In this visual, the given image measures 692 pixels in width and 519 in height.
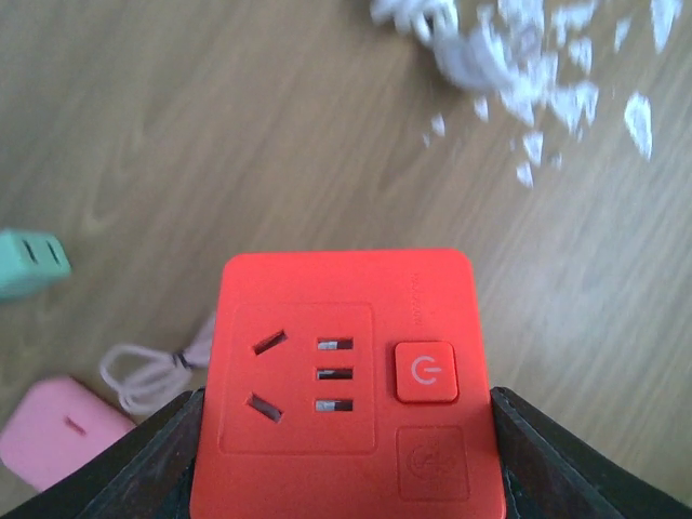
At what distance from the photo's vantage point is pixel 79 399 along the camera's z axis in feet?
0.799

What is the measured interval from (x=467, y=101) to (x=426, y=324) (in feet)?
0.663

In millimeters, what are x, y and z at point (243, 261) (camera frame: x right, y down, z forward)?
(-23, -1, 99)

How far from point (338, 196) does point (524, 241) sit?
4.44 inches

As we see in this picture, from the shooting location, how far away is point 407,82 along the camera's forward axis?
0.251 metres

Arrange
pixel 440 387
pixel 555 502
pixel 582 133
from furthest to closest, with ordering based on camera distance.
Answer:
pixel 582 133 > pixel 440 387 > pixel 555 502

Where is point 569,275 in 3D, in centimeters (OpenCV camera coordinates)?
(13.2, 0.7, 24.8)

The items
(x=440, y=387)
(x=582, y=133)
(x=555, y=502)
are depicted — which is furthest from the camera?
(x=582, y=133)

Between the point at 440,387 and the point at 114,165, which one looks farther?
the point at 114,165

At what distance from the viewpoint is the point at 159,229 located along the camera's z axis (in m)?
0.255

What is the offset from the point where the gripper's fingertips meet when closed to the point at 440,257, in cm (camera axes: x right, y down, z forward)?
(2.1, -3.6, 0.2)

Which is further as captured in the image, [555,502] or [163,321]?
[163,321]

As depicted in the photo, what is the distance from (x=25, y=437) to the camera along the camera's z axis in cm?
23.9

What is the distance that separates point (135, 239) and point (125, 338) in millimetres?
60

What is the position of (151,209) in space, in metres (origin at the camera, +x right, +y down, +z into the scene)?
(-0.116, -0.033, 0.255)

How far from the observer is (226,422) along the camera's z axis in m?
0.083

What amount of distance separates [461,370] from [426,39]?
0.736 feet

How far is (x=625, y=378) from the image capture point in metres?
0.247

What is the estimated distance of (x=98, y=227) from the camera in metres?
0.256

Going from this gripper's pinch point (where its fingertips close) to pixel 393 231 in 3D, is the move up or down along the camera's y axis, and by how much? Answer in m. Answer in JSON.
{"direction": "up", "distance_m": 0.053}

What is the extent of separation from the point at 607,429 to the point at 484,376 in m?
0.220

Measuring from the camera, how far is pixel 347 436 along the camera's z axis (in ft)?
0.265

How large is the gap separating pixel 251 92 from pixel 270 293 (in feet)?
0.646

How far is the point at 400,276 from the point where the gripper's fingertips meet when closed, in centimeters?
3.4

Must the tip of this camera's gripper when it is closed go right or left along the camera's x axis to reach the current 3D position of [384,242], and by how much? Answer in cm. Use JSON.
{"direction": "right", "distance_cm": 2.3}

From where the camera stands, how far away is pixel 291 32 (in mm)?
253

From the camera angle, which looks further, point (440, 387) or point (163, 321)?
point (163, 321)
